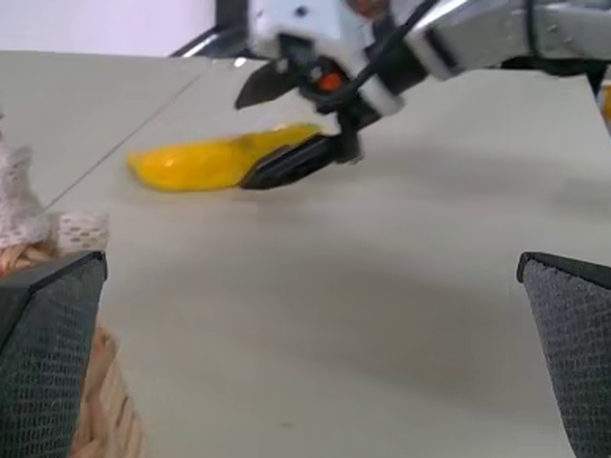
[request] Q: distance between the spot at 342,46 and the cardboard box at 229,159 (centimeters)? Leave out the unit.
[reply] not found
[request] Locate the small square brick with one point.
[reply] not in the image
